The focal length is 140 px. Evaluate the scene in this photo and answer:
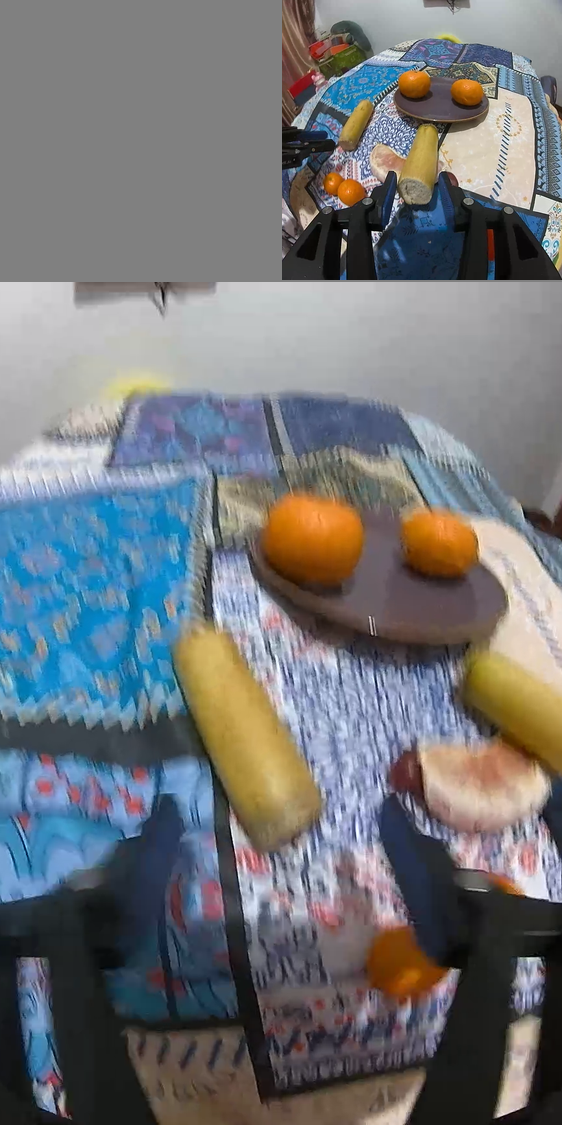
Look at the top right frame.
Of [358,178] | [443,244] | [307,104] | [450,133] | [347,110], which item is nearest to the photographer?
[443,244]

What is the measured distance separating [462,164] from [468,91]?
130 millimetres

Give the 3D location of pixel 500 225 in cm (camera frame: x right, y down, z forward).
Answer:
(4.6, 4.9, 5.8)

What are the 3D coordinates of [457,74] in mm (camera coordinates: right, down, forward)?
(106, -191, 356)

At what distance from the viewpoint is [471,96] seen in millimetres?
228

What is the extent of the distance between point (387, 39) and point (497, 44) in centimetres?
113.5

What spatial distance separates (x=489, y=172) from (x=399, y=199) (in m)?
0.13

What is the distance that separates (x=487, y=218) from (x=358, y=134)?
0.739 ft

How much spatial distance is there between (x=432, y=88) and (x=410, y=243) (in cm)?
30.5

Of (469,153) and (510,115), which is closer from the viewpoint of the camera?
(469,153)

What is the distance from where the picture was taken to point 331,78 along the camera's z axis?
15.75 inches

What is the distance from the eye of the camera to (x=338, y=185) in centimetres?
15.7

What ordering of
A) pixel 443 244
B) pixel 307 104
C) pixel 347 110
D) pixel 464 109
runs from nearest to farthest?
pixel 443 244, pixel 464 109, pixel 347 110, pixel 307 104

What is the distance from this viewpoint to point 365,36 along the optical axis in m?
1.12

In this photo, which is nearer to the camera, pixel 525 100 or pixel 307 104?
pixel 525 100

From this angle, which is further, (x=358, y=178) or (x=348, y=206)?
(x=358, y=178)

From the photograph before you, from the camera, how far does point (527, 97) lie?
271 mm

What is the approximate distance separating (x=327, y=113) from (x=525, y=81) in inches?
23.75

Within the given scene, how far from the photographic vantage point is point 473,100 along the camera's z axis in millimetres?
232

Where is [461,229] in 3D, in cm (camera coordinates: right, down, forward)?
(2.3, 5.1, 6.3)

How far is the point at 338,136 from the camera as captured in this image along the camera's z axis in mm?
241

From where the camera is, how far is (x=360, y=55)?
1289mm

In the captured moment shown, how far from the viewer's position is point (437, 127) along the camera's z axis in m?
0.23
